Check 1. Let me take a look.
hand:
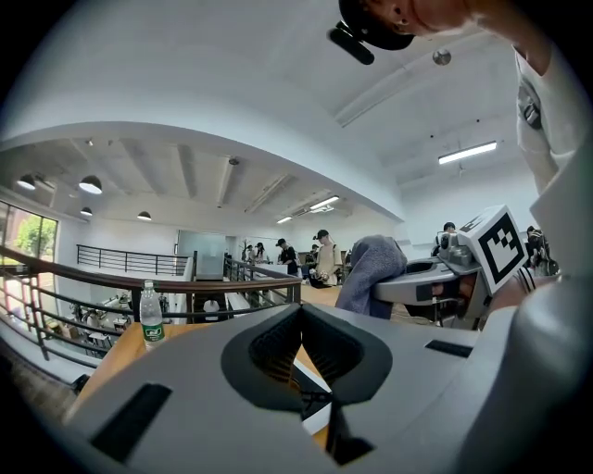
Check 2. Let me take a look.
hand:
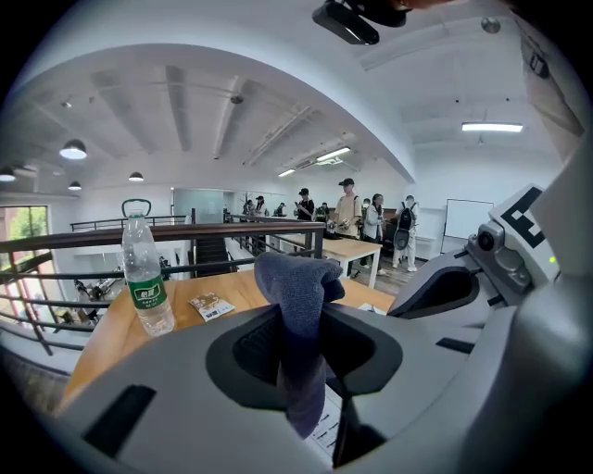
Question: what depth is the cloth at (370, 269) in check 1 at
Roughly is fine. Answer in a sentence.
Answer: It's 15 cm away.

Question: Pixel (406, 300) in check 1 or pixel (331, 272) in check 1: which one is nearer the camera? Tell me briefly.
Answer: Pixel (406, 300) in check 1, by the look of it.

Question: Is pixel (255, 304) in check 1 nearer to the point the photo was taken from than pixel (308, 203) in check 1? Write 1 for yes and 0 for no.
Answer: 1

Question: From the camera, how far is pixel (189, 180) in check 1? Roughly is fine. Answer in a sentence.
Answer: It's roughly 387 cm from the lens.

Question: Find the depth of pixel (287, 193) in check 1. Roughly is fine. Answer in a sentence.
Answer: Its depth is about 492 cm.

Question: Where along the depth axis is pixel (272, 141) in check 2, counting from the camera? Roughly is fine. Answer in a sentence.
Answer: It's roughly 380 cm from the lens.

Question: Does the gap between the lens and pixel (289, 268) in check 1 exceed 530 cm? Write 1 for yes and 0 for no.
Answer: 0

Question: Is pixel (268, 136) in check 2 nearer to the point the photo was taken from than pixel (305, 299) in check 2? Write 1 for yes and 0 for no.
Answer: 0

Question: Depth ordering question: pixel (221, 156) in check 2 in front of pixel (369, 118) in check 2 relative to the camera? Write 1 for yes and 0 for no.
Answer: 0

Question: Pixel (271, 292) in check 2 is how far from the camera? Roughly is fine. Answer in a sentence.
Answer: I'd say 10 cm.

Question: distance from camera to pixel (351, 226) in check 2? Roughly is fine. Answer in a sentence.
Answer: It's about 192 cm away.

